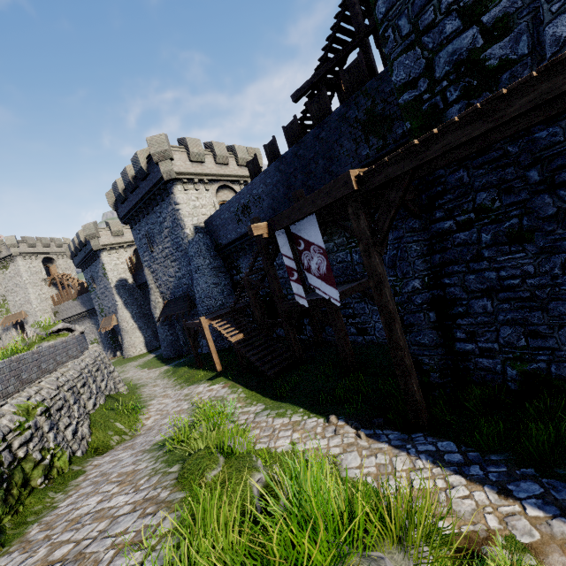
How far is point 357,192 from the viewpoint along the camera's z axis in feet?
20.3

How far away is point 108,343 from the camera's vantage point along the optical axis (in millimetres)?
41312

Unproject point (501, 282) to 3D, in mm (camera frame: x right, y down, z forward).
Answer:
(4834, -10, 6250)

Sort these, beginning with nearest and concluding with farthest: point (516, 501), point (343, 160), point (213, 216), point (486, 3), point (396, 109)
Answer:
point (516, 501)
point (486, 3)
point (396, 109)
point (343, 160)
point (213, 216)

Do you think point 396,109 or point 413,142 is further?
point 396,109

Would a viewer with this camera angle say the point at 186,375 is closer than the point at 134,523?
No

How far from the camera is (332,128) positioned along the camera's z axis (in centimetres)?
1190

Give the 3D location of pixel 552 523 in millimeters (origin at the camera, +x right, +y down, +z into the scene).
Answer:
(3687, 3300, 3875)

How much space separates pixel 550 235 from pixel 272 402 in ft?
29.5

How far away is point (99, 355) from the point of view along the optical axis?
15.7 meters

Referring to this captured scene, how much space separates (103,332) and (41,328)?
1205 inches

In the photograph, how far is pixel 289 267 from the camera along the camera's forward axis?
8.98 meters

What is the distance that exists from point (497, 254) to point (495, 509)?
482cm

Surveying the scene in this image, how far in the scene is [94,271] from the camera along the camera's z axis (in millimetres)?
38250

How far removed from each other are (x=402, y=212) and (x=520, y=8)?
4.28 m

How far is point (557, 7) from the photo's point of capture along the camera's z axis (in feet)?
16.3

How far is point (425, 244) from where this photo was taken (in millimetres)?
7457

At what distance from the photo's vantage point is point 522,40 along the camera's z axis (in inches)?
219

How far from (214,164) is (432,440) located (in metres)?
24.5

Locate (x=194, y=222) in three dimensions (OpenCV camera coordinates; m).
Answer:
(-7.03, -4.79, 22.39)

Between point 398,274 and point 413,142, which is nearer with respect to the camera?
point 413,142

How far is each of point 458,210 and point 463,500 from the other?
589 centimetres

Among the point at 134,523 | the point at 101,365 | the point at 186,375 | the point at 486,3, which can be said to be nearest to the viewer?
the point at 134,523
